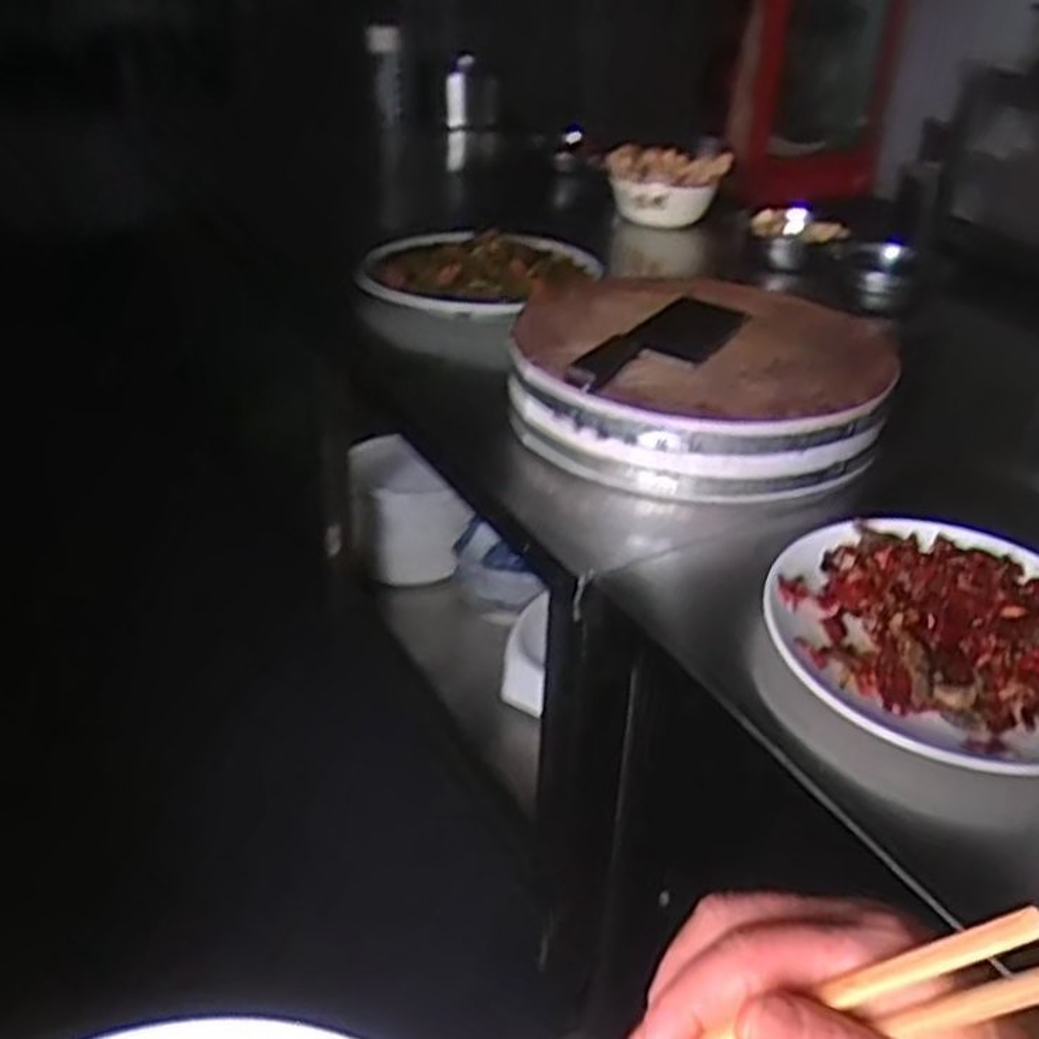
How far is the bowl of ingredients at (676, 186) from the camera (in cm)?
175.6
